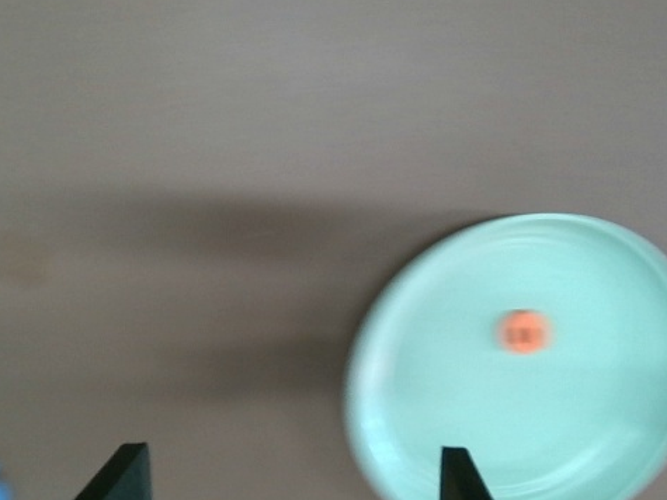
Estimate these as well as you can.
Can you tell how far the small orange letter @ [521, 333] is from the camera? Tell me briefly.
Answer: Roughly 30.0 cm.
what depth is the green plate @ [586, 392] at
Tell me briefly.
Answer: The depth is 31.6 cm.
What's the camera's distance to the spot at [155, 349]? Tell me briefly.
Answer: About 30.2 cm from the camera.
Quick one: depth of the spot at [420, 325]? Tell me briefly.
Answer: It's roughly 29.9 cm from the lens.
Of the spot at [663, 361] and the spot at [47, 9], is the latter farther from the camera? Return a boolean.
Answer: false
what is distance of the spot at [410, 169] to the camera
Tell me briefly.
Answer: Estimated at 29.1 cm.
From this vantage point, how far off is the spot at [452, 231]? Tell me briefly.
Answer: 29.9 cm, roughly.
